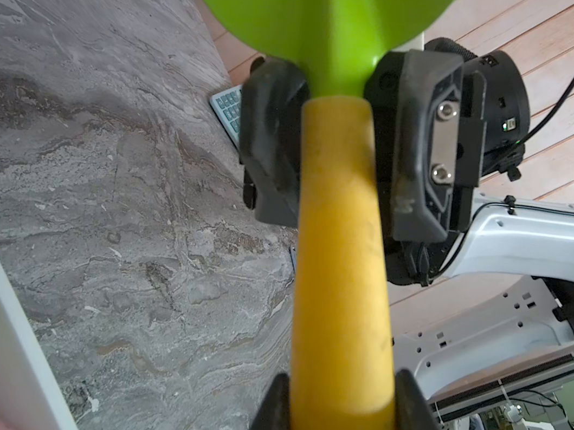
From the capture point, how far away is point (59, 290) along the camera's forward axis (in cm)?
31.0

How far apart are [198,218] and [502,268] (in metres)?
0.348

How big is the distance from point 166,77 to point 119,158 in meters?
0.184

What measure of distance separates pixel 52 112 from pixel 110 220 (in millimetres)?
103

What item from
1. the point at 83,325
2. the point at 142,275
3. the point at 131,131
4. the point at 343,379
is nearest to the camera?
the point at 343,379

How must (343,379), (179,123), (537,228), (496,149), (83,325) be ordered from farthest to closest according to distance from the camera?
1. (179,123)
2. (83,325)
3. (537,228)
4. (496,149)
5. (343,379)

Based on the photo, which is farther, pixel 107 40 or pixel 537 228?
pixel 107 40

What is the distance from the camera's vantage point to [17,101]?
338 millimetres

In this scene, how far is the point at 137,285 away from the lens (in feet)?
1.216

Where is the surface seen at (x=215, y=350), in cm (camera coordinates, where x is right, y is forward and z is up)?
(-7.1, 42.0, -13.3)

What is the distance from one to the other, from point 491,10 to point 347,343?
0.743 meters

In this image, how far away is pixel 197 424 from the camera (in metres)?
0.367

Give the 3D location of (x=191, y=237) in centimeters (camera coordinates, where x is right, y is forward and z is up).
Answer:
(-10.7, 45.7, -2.3)

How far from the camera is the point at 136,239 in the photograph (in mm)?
389

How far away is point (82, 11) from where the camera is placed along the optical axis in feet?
1.458

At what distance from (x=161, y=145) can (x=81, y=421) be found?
28.0 centimetres

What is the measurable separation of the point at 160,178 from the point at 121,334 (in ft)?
0.565

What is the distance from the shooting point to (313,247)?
8.1cm

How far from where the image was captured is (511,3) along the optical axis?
582 mm

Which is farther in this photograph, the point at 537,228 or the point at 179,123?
the point at 179,123

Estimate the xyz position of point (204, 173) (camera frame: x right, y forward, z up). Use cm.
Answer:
(-10.9, 52.7, 5.6)

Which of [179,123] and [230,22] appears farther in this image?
[179,123]

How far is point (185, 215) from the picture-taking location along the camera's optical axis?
462mm
